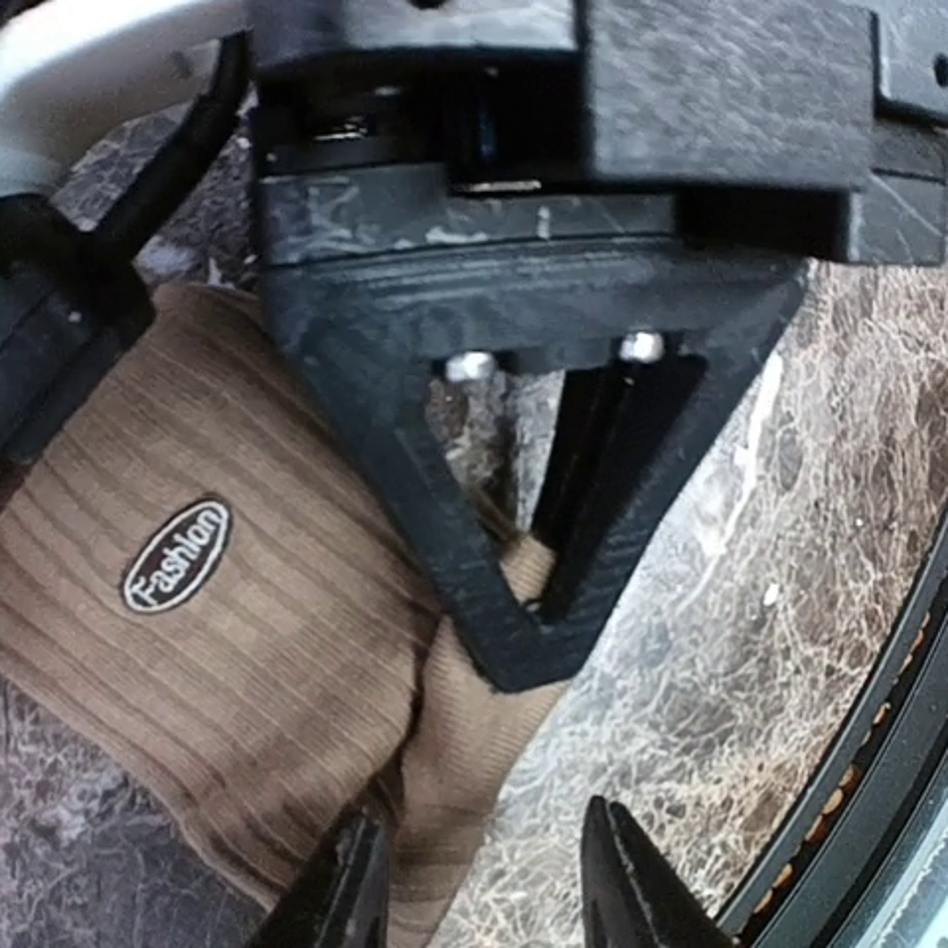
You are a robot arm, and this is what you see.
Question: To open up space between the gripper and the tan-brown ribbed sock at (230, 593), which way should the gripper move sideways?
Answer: Right

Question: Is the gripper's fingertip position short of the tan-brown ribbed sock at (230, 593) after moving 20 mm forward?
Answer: Yes

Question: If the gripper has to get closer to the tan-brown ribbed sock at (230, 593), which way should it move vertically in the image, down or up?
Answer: Up

